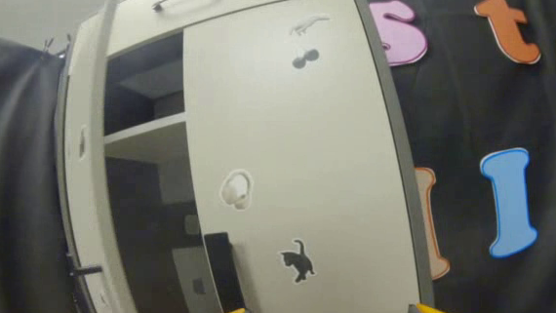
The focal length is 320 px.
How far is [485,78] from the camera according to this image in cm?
71.7

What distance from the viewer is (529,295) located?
2.049ft

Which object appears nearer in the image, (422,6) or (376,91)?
(376,91)

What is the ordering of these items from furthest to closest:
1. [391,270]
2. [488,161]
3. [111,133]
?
[488,161] → [111,133] → [391,270]

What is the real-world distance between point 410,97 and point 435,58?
0.524 feet

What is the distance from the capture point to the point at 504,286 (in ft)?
2.16

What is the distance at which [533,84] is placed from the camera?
2.213 ft

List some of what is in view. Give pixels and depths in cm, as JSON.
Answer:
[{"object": "shelf", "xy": [145, 137], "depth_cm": 52.5}]

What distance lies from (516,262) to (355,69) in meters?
0.78

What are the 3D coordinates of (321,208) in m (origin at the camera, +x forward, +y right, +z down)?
(0.394, 0.055, 0.075)

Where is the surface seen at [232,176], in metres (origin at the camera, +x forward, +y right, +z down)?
(0.430, -0.063, 0.030)

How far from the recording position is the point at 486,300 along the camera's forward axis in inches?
26.43

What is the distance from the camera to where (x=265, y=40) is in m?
0.44

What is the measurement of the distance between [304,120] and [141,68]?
389 mm

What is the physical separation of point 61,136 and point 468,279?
3.389 ft

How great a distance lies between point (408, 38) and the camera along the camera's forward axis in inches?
30.33

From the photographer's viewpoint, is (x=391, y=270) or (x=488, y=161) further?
(x=488, y=161)

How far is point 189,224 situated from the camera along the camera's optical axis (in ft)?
2.40
